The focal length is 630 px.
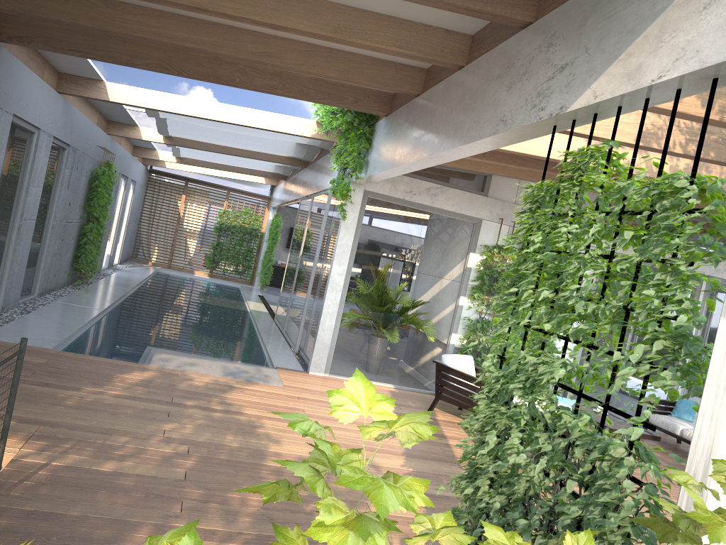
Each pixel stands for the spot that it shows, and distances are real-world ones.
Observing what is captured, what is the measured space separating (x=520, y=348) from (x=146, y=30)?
4326mm

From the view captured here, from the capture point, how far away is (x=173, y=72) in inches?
266

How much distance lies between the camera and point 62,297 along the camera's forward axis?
34.7ft

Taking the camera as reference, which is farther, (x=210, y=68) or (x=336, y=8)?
(x=210, y=68)

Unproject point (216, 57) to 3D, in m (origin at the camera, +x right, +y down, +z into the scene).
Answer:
(-1.60, -2.34, 6.85)

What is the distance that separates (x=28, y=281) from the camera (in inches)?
375

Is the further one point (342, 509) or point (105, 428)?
point (105, 428)

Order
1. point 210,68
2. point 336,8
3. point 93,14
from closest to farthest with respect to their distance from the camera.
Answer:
point 336,8 → point 93,14 → point 210,68

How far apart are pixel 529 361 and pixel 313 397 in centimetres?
454

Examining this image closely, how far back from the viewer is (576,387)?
9.42 feet

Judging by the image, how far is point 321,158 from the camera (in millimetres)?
11844

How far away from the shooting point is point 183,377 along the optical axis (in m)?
7.00

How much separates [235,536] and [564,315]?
2237 mm

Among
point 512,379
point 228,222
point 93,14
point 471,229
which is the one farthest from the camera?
point 228,222

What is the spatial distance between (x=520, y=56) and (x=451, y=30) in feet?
3.89

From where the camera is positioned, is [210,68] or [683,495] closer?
[683,495]

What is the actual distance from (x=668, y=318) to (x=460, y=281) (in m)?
6.73

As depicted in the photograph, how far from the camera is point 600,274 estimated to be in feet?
9.59

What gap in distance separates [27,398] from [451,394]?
4.68 m

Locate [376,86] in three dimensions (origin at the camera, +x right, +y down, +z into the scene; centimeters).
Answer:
(14, -181, 615)

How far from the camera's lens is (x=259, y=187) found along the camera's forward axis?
70.9 feet

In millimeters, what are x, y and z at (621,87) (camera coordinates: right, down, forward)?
(1188, -849, 2890)

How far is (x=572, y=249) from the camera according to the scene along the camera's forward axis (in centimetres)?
308
